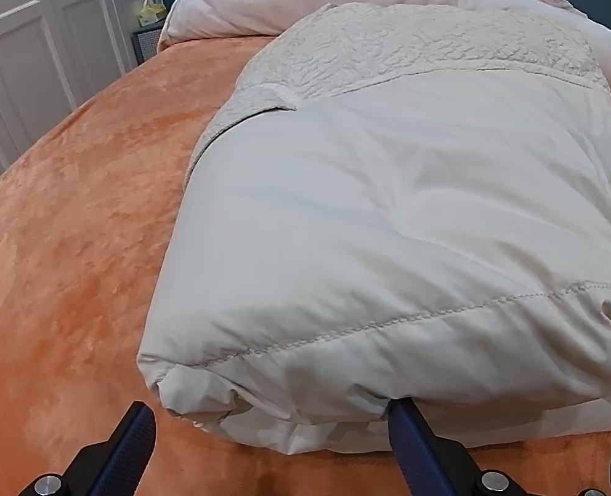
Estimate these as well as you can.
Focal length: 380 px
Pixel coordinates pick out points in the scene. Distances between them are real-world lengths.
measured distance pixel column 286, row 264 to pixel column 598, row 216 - 118 mm
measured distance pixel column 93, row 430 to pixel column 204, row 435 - 64 mm
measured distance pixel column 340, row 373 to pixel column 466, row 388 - 38 mm
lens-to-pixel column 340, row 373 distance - 103 mm
